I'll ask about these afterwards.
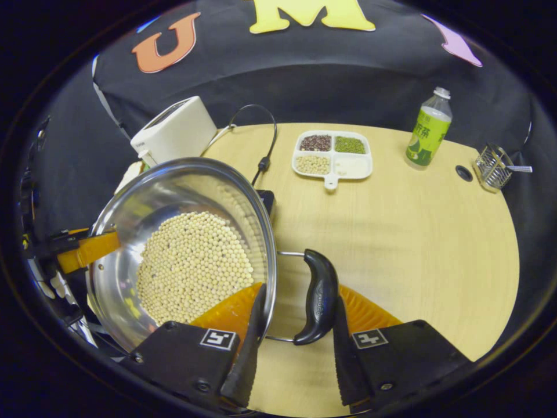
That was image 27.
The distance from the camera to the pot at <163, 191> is 21.9 cm.
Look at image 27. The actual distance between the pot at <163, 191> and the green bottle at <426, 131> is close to 44.2 cm.
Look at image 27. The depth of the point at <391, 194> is 29.8 cm.
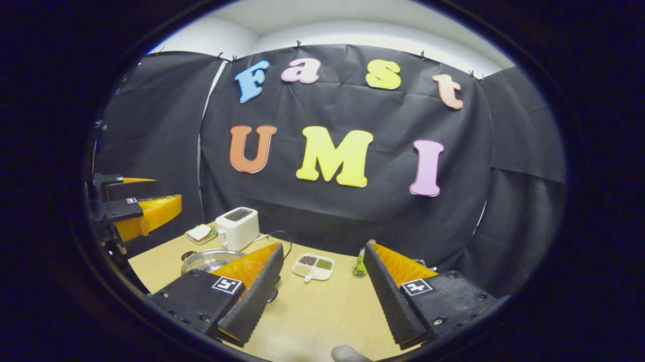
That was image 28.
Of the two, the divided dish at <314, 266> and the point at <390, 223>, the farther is the point at <390, 223>.
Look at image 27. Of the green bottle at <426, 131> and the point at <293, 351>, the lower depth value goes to the point at <293, 351>.
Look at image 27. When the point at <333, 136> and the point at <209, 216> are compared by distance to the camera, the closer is the point at <209, 216>.
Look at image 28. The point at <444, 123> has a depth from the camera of 61.6 cm.
